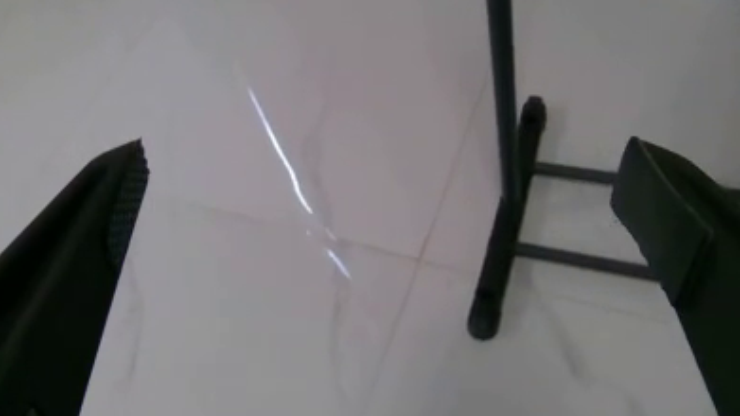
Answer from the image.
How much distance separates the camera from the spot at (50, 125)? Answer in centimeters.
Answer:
The spot at (50, 125) sits about 119.2 centimeters away.
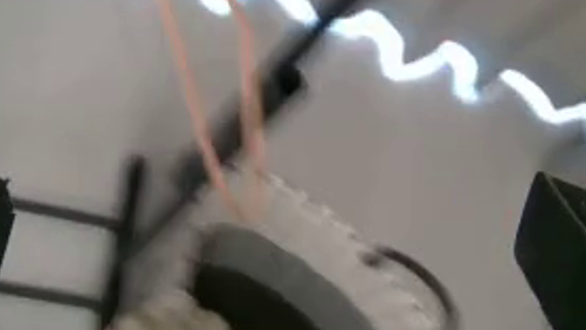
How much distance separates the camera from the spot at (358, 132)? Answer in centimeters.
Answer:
The spot at (358, 132) sits about 141.3 centimeters away.
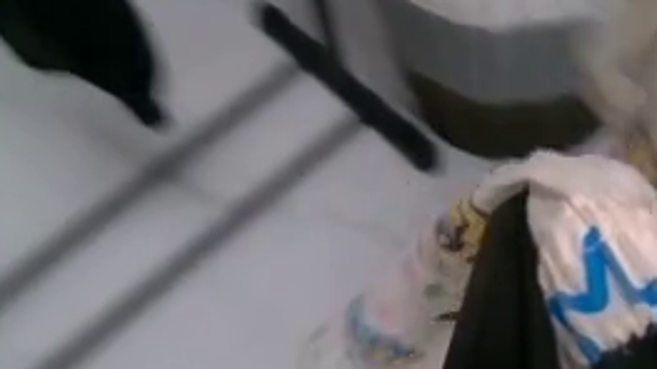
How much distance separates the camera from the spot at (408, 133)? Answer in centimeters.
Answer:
The spot at (408, 133) sits about 118.1 centimeters away.
